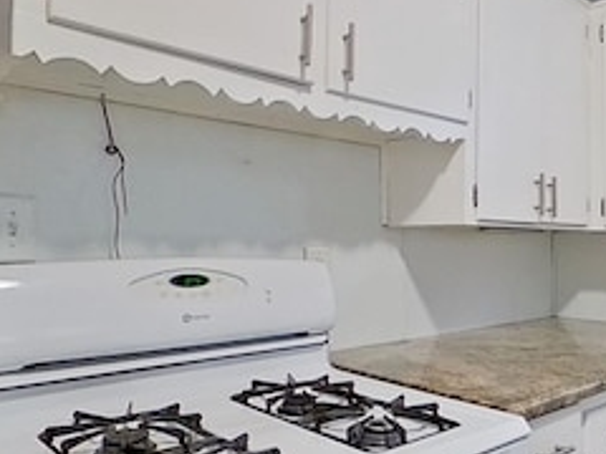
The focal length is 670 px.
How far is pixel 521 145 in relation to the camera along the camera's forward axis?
1892 millimetres

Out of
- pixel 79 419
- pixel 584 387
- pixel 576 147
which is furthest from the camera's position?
pixel 576 147

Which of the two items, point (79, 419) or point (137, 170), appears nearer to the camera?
point (79, 419)

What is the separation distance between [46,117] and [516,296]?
5.56ft

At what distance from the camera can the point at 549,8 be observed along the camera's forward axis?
2.03 meters

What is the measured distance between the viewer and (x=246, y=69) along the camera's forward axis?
129 cm

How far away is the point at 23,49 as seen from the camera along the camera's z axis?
1.04 meters

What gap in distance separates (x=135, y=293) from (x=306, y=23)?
641 millimetres

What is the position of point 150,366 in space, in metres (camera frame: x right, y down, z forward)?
(-0.29, 0.27, 1.33)

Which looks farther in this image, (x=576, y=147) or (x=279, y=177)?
(x=576, y=147)

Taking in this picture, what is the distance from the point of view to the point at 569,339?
201 centimetres

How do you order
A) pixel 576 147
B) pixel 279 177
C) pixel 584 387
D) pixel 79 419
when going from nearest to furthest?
1. pixel 79 419
2. pixel 584 387
3. pixel 279 177
4. pixel 576 147

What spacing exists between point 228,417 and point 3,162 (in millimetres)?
641

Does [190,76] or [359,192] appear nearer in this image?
[190,76]

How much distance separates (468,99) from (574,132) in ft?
1.90

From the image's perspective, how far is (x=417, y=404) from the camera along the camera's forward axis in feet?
4.11

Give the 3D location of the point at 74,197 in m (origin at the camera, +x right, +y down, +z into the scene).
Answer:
(-0.45, -0.06, 1.39)

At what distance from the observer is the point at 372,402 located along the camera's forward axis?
1.30m

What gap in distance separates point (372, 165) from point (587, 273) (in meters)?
1.09

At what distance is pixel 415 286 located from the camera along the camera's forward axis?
6.57 ft

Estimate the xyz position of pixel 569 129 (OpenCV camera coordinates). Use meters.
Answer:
(0.86, -0.31, 2.08)

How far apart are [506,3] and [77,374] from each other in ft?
4.84

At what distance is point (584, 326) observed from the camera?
2.29 m
